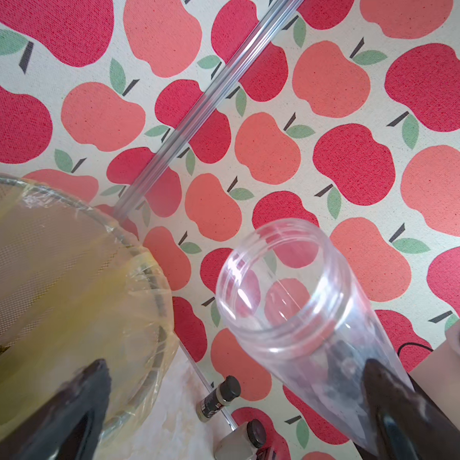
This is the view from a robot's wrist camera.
- left/right distance from the fingertips to the yellow bag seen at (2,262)
Measure in centimetres. No need to be exact.
- My estimate is 26 cm to the left.
- how far do the fingers have to go forward to get to the yellow bag
Measure in centimetres. No need to be exact.
- The yellow bag: 17 cm.
